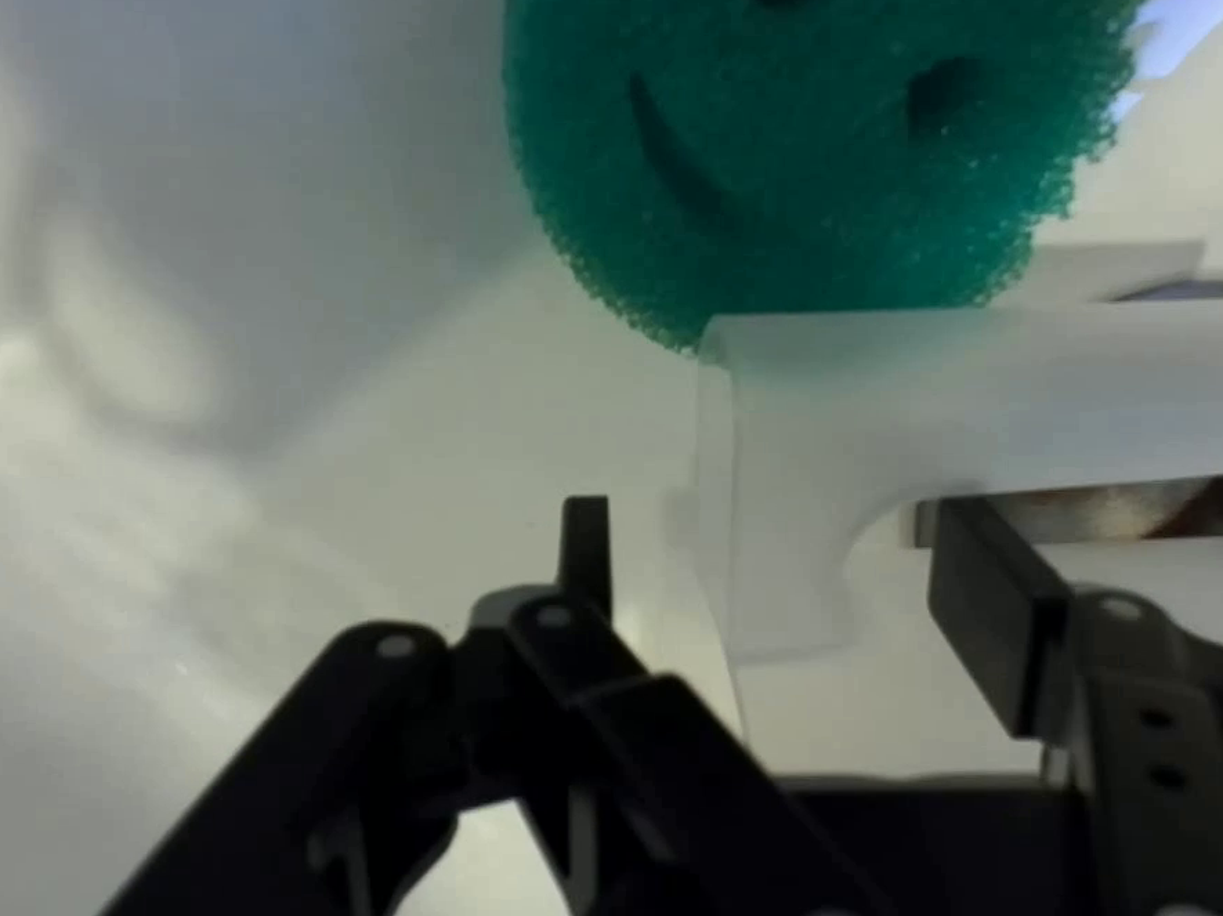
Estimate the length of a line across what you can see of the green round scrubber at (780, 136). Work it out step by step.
Physical span ~ 9.4 cm
Edges: (512, 136), (1110, 136)
Span in pixels = 1110 - 512 = 598 px
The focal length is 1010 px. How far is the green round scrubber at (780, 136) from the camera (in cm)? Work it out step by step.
Distance = focal length * physical span / span in pixels = 1010 * 9.4 / 598 = 15.9 cm
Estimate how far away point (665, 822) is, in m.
0.082
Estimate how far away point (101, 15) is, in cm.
17.0
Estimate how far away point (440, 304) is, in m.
0.202
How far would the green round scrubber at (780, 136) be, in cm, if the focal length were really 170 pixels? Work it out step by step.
Distance = focal length * physical span / span in pixels = 170 * 9.4 / 598 = 2.7 cm
